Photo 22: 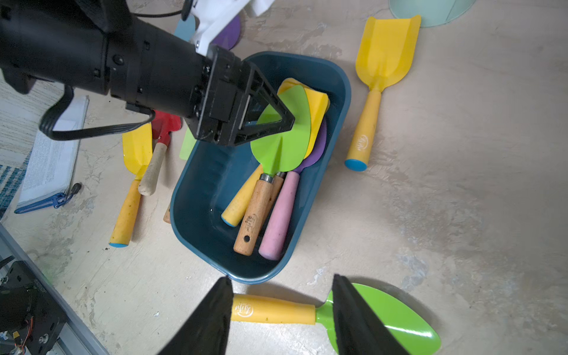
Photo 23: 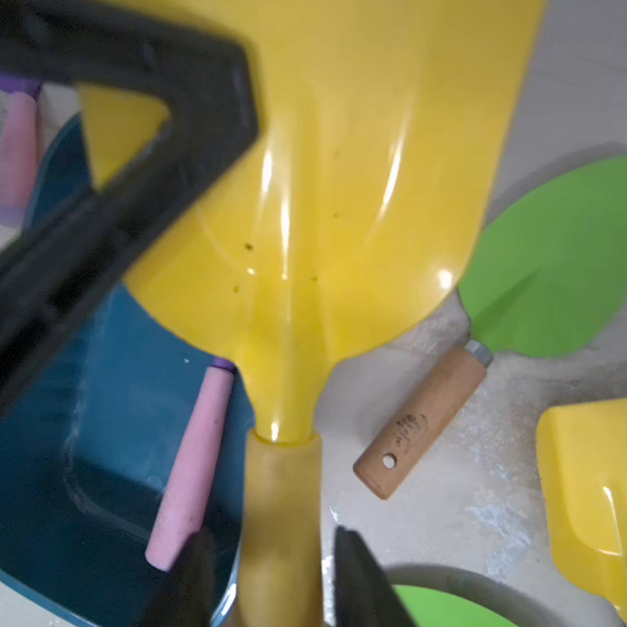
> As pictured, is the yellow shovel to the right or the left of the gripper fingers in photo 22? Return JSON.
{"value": "right"}
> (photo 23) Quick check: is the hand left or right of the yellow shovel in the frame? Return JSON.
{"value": "left"}
